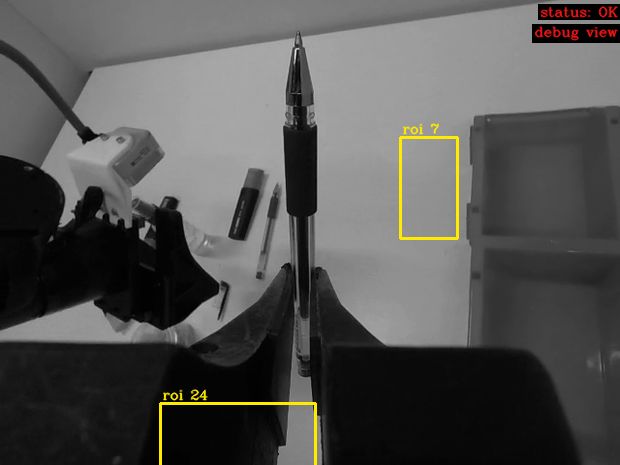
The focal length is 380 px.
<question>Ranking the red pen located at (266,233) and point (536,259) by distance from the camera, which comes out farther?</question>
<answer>red pen located at (266,233)</answer>
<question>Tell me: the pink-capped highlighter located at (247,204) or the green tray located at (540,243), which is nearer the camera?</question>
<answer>green tray</answer>
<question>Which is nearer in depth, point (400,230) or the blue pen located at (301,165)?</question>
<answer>blue pen located at (301,165)</answer>
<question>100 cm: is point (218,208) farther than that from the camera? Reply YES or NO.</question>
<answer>NO.</answer>
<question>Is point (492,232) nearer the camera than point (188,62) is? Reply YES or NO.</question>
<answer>YES.</answer>
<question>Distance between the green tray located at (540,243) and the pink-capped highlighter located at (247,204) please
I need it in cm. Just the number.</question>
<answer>35.1</answer>
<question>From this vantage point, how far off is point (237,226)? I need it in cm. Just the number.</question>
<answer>50.9</answer>
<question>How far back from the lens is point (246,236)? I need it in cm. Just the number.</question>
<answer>51.2</answer>
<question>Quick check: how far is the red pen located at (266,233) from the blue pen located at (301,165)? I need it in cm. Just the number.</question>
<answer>38.4</answer>
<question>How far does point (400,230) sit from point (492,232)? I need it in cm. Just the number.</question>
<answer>9.8</answer>
